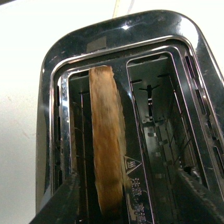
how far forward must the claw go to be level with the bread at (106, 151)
about 26 millimetres
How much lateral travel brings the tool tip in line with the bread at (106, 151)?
4 millimetres left
